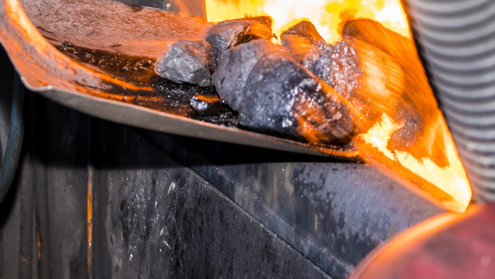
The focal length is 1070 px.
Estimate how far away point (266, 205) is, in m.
0.957
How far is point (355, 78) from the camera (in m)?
0.928
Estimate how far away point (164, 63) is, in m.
0.917
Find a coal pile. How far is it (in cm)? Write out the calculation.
Location: (306, 79)
Opposite edges: (157, 61), (432, 97)
Span in the image = √((432 − 157)² + (97 − 61)²) = 277 px
Actual span ≈ 23.9 cm
Distance from the camera = focal length × actual span / span in the image = 1070 × 23.9 / 277 = 92.3 cm
